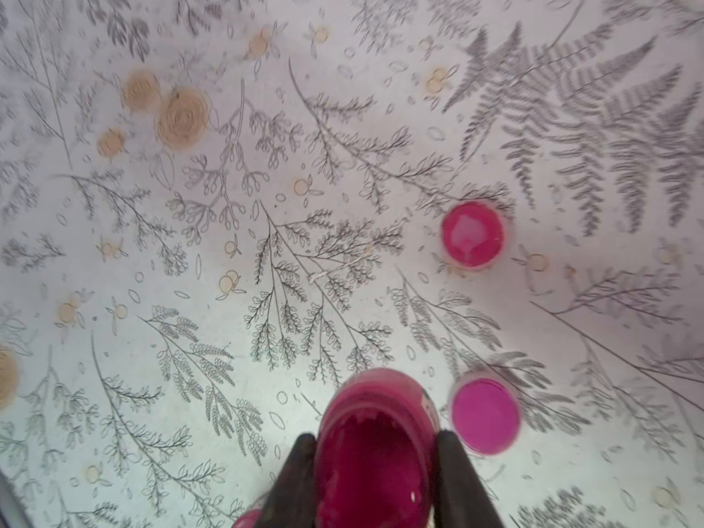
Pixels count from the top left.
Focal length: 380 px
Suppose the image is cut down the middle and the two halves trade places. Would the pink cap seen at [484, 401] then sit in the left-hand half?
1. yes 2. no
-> 1. yes
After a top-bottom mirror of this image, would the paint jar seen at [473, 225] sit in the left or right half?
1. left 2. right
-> 2. right
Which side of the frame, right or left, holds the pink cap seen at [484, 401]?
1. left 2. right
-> 2. right
